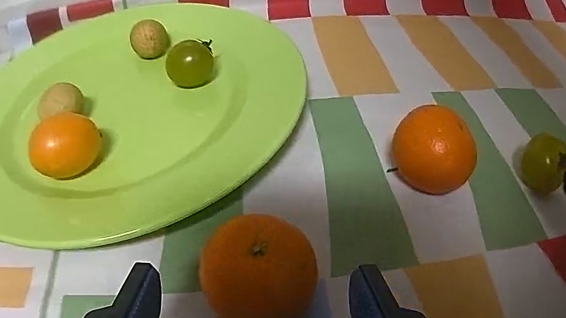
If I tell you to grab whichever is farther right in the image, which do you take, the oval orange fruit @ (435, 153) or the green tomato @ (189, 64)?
the oval orange fruit
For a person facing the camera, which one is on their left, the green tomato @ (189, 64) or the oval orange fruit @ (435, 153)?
the oval orange fruit
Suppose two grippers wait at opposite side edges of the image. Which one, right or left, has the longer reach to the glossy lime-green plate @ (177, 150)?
right
